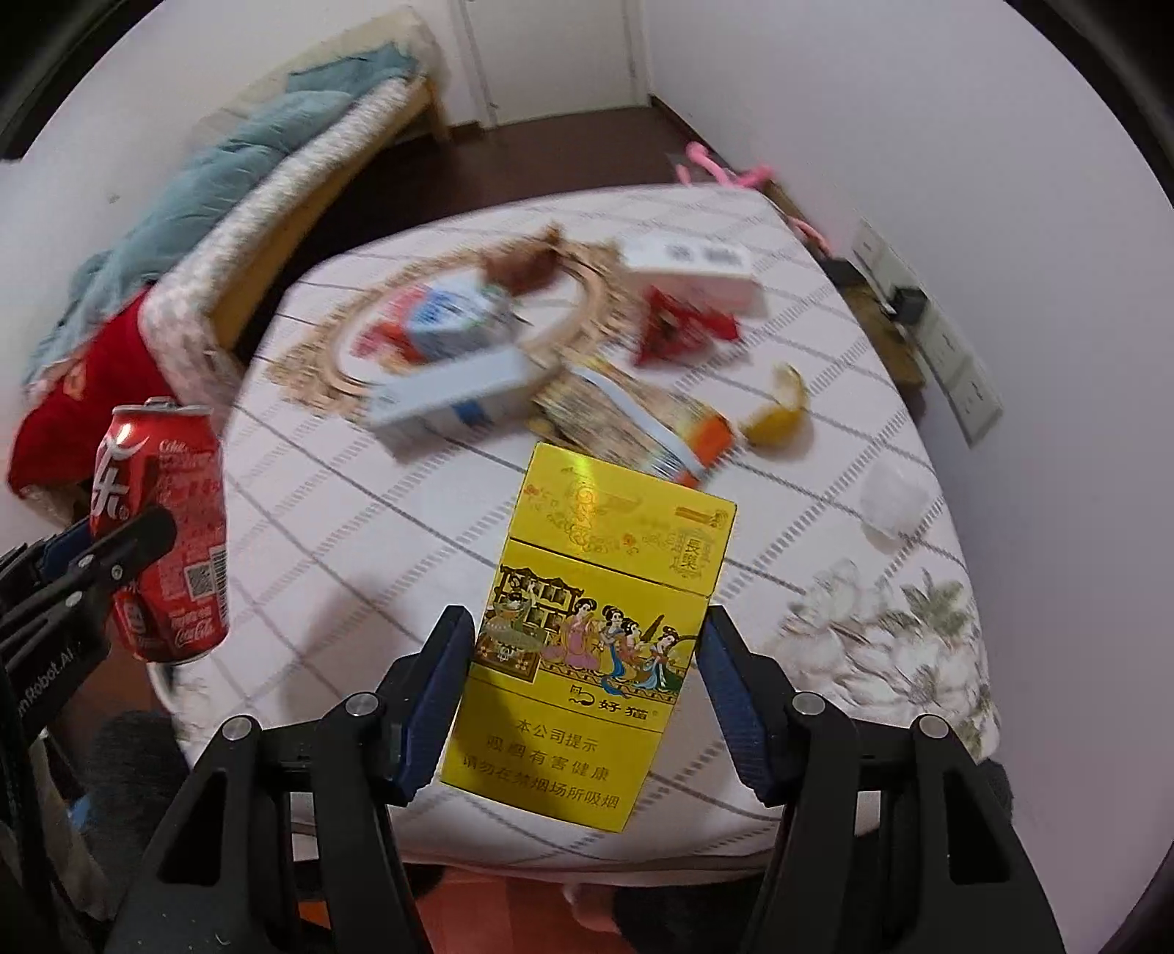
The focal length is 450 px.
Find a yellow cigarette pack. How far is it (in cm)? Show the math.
Position in the image: (595, 646)
Endpoints: (483, 611), (687, 673)
Apparent span = sqrt((687 - 483)^2 + (673 - 611)^2) = 213 px
Real span: about 5.2 cm
Distance = focal length * real span / apparent span = 450 * 5.2 / 213 = 11.0 cm
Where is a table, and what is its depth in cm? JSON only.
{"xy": [353, 529], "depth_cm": 25.4}
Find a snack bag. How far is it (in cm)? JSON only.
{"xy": [639, 426], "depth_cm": 23.3}
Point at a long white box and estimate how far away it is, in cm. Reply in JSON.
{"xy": [456, 401], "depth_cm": 24.7}
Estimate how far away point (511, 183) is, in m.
1.338
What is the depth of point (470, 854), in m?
0.171
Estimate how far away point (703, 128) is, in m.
1.216
